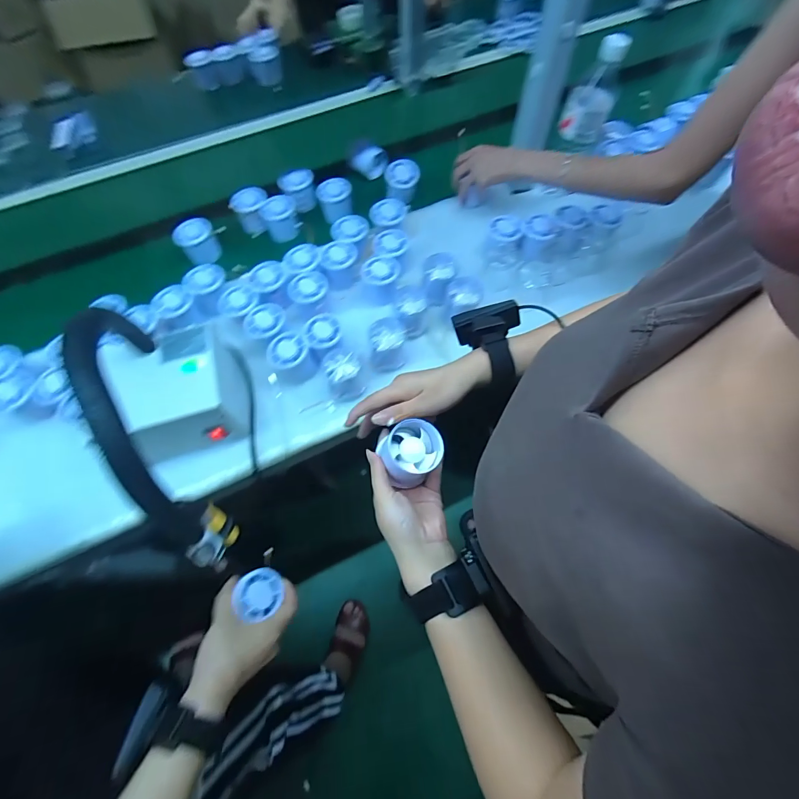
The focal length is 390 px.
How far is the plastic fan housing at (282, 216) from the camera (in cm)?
70.3
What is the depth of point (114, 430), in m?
0.367
